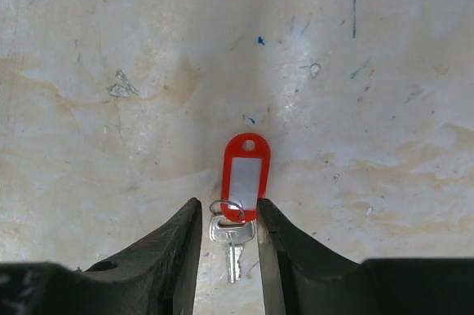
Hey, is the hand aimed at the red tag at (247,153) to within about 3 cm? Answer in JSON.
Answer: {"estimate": true}
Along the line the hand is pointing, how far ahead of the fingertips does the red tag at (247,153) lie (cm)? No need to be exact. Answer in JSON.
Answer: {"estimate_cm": 2}
